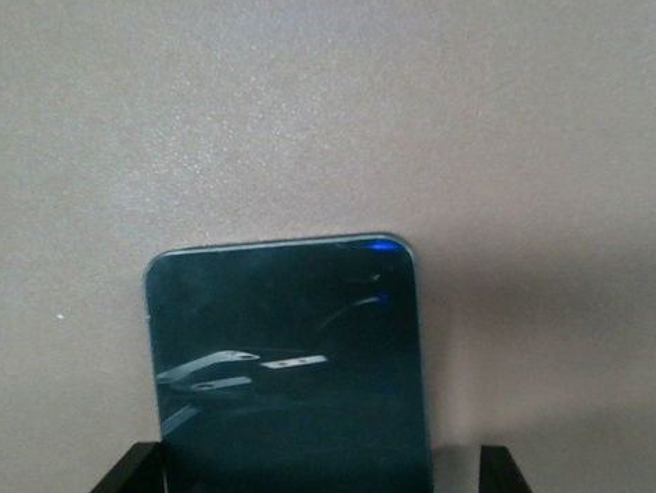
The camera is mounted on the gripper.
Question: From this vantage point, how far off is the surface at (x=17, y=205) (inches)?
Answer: Maybe 6.4 inches.

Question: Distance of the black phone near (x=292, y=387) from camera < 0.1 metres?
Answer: No

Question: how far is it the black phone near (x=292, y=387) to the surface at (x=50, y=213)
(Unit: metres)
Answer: Around 0.088 metres, point to point.

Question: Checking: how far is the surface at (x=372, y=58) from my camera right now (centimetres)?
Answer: I'd estimate 14.9 centimetres.

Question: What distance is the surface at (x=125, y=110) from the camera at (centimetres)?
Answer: Estimated at 15.8 centimetres.

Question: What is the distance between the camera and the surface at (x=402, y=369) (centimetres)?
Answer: I'd estimate 13.9 centimetres.

